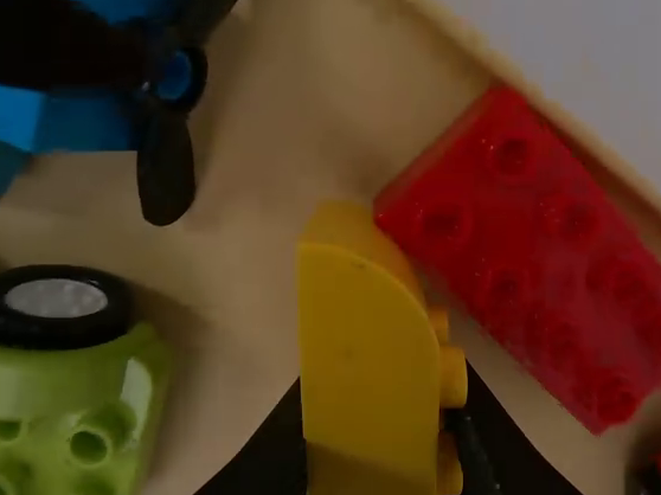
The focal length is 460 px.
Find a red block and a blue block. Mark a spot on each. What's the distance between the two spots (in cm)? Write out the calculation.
Red block: at (551, 263), depth: about 9.1 cm
Blue block: at (102, 1), depth: about 6.6 cm
Gap across the image: about 8.4 cm
Depth gap = 9.1 - 6.6 = 2.5 cm
Distance = sqrt(gap across the image^2 + depth gap^2) = sqrt(8.4^2 + 2.5^2) = 8.8 cm
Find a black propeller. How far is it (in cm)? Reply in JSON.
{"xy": [173, 85], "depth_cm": 8.2}
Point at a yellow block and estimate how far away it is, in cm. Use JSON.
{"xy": [371, 370], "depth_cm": 6.7}
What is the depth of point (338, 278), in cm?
6.4
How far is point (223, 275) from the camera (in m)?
0.106
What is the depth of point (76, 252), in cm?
10.5
